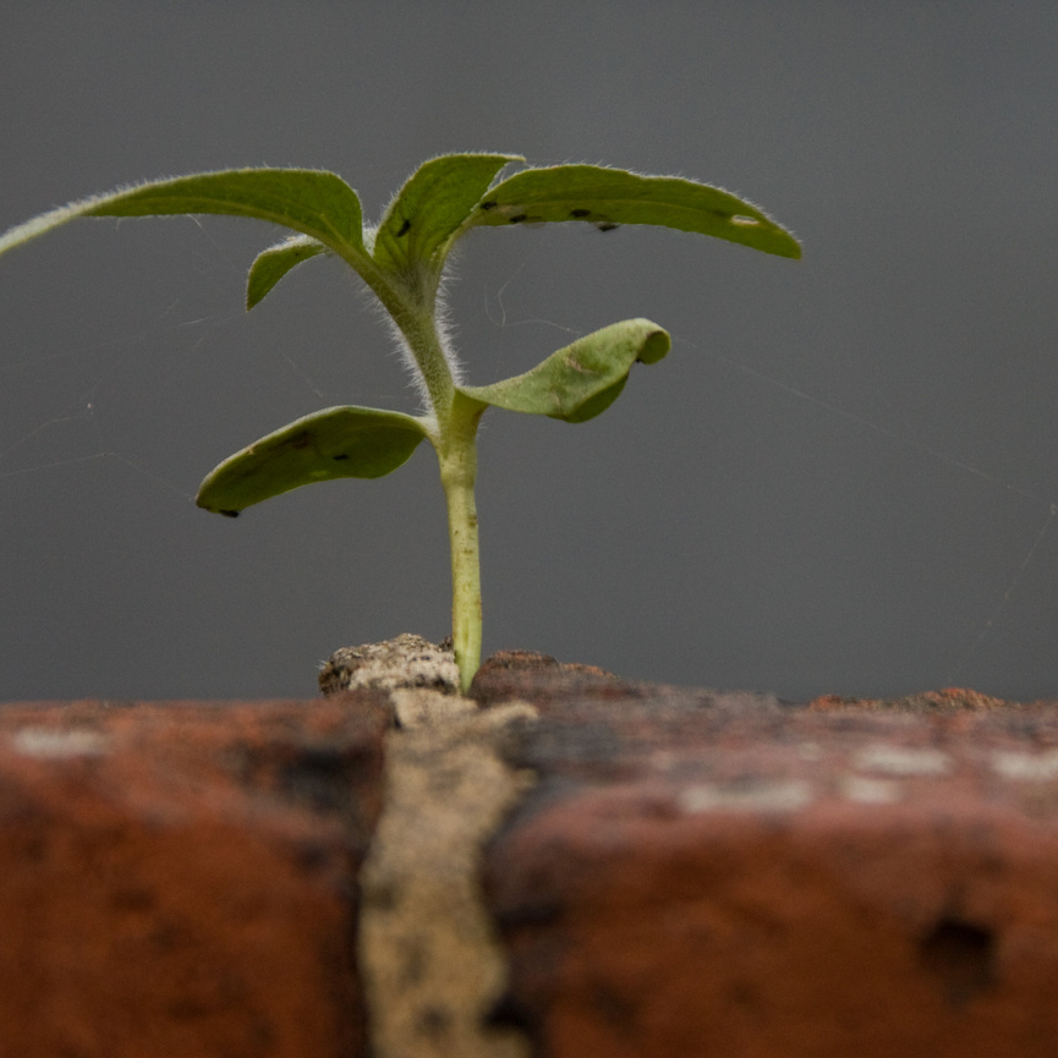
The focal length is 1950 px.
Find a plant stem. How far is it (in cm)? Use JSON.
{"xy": [447, 444], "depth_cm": 20.8}
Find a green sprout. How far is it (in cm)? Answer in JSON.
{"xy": [417, 316], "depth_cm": 21.5}
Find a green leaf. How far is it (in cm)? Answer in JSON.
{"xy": [221, 197], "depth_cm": 19.4}
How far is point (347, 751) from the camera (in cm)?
18.0
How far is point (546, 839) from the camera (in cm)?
16.6
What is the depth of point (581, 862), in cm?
16.3
